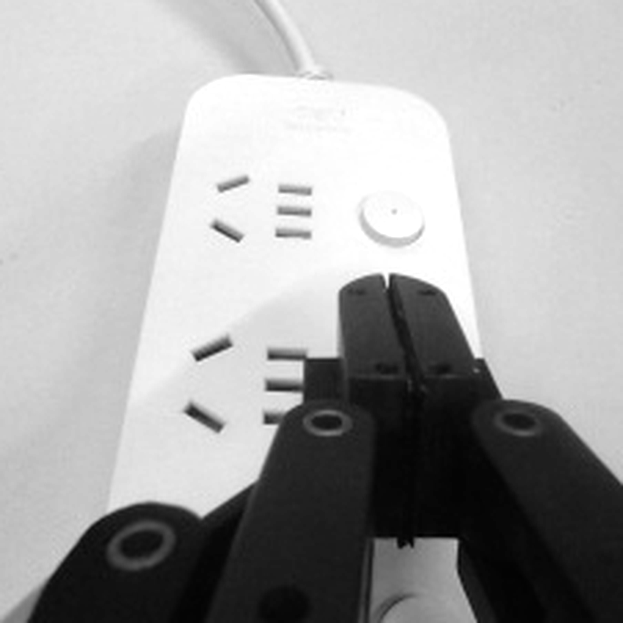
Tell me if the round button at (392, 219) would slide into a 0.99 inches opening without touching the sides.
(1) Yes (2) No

(1)

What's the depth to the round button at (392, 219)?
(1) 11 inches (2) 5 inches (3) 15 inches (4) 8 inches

(2)

